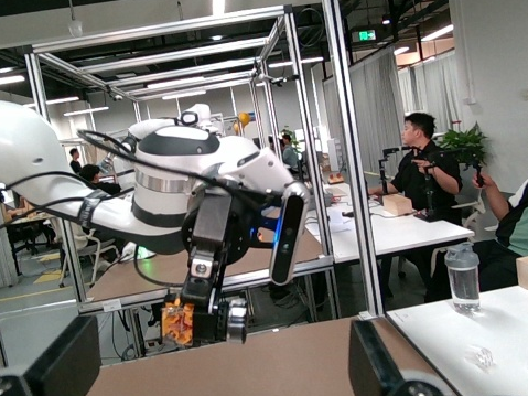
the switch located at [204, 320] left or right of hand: Left
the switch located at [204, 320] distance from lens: 48.3 cm
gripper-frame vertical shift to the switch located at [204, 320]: Down by 14.4 cm
